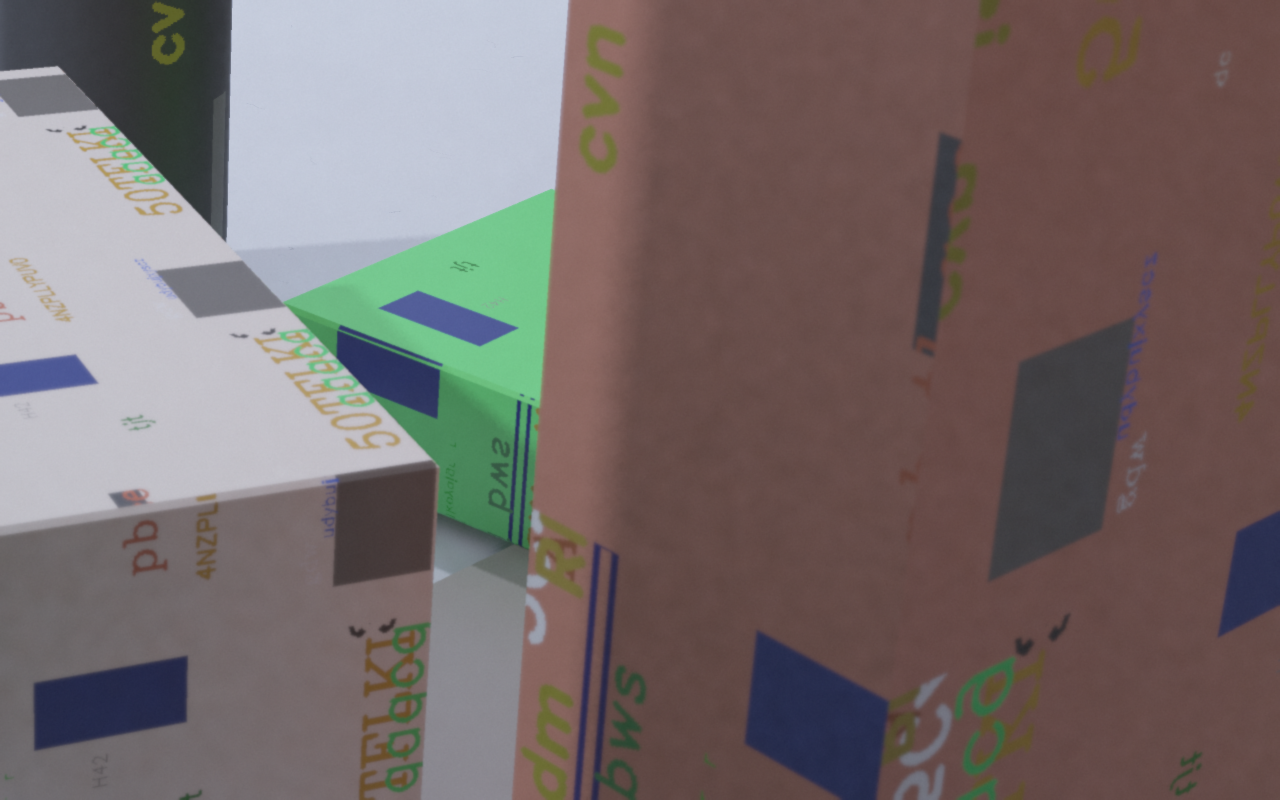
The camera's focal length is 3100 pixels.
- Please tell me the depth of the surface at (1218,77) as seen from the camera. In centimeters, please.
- 32.7 centimeters
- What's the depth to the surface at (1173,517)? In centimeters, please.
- 35.3 centimeters
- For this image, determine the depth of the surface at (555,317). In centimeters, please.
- 34.6 centimeters
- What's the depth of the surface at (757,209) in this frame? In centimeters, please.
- 31.9 centimeters
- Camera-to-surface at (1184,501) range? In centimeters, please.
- 35.4 centimeters
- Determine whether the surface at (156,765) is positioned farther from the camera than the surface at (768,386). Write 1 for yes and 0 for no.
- 1
